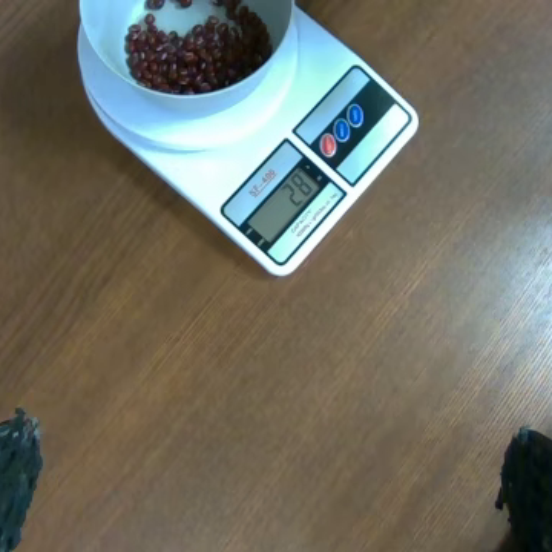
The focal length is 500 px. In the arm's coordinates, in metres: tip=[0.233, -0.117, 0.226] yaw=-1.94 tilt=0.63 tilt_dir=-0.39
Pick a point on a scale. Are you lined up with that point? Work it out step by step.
Scale: at (273, 161)
Where the gripper would land if lowered straight down: (272, 390)
Gap right in the image ≈ -0.001 m
Gap up in the image ≈ 0.149 m
Image right, in the arm's axes = (cos(yaw), sin(yaw)) = (cos(-1.94), sin(-1.94)) = (-0.361, -0.933)
Image up, in the arm's axes = (-sin(yaw), cos(yaw)) = (0.933, -0.361)
Move = gap right × image right + gap up × image up = -0.001 × (-0.361, -0.933) + 0.149 × (0.933, -0.361) = (0.139, -0.053) m
Goal = tip + move = (0.233, -0.117) + (0.139, -0.053) = (0.372, -0.170) m
Length of the move = √(0.139² + (-0.053)²) = 0.149 m
Lined up (within 0.02 m)? 0.149 ≥ 0.02, so no
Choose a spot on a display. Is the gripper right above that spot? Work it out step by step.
Display: at (295, 193)
Where the gripper would land if lowered straight down: (272, 390)
Gap right in the image ≈ 0.014 m
Gap up in the image ≈ 0.129 m
Image right, in the arm's axes = (cos(yaw), sin(yaw)) = (cos(-1.94), sin(-1.94)) = (-0.361, -0.933)
Image up, in the arm's axes = (-sin(yaw), cos(yaw)) = (0.933, -0.361)
Move = gap right × image right + gap up × image up = 0.014 × (-0.361, -0.933) + 0.129 × (0.933, -0.361) = (0.115, -0.060) m
Goal = tip + move = (0.233, -0.117) + (0.115, -0.060) = (0.348, -0.177) m
Length of the move = √(0.115² + (-0.060)²) = 0.130 m
Lined up (within 0.02 m)? 0.130 ≥ 0.02, so no
